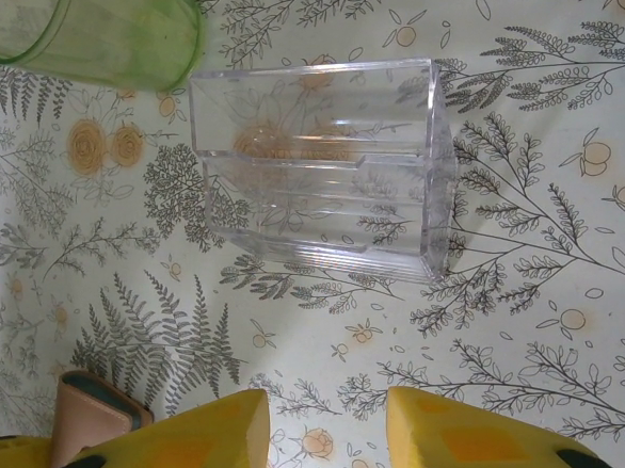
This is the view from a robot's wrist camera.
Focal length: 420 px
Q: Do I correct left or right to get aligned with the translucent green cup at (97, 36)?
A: left
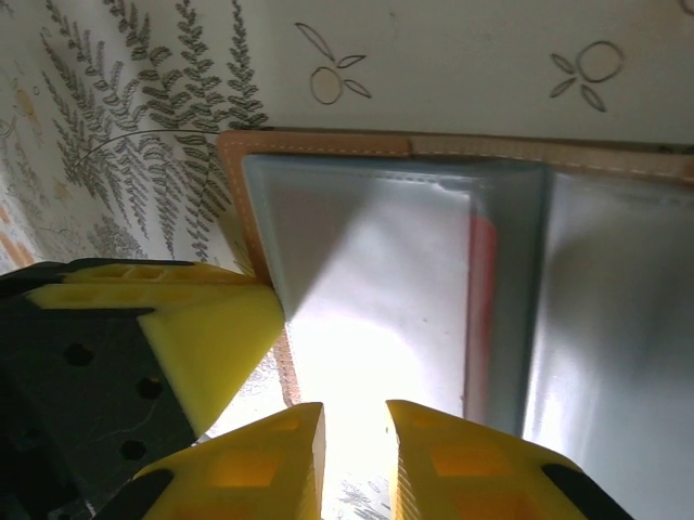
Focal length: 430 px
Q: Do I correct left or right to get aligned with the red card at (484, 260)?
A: right
